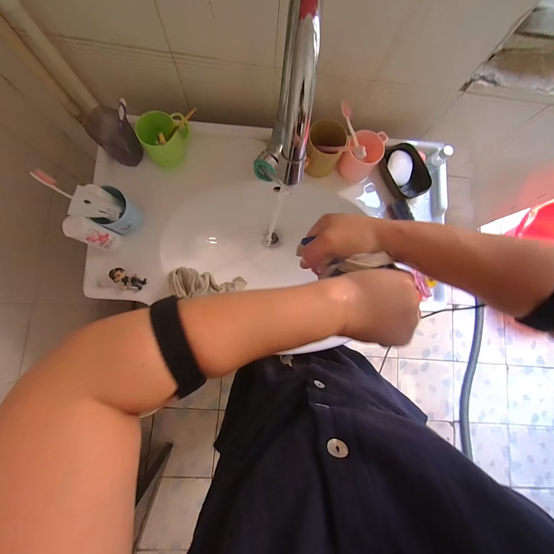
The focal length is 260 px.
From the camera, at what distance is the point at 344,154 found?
58.4cm

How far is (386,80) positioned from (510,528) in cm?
72.6

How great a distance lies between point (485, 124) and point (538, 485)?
1.859 metres

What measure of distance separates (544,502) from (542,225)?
1.448 meters

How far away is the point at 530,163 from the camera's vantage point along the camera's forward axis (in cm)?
110.0

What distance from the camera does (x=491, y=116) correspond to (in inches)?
46.90

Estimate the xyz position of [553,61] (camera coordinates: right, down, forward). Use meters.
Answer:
(0.577, -0.450, 0.538)

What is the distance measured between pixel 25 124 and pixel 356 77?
79.5cm

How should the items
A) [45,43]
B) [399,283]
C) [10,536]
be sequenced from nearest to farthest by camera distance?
[10,536] < [399,283] < [45,43]

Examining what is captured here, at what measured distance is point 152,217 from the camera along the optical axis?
566mm

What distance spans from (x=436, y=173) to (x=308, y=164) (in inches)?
12.33

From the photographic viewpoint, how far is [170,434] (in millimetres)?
1235

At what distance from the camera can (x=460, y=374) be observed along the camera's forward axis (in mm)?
1368

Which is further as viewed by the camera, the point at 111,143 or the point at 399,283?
the point at 111,143

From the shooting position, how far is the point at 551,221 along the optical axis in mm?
1370

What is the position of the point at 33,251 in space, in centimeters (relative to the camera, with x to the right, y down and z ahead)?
(-65.3, -6.9, 69.2)

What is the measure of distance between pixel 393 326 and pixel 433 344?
1.407 meters

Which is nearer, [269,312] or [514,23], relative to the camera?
[269,312]

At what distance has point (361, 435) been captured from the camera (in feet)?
0.655

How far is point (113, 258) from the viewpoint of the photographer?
0.549m

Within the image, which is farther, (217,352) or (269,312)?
(269,312)

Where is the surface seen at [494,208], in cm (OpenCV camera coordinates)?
(114.8, -36.1, 136.3)

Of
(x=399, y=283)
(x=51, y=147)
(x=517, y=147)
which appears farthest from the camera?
(x=517, y=147)
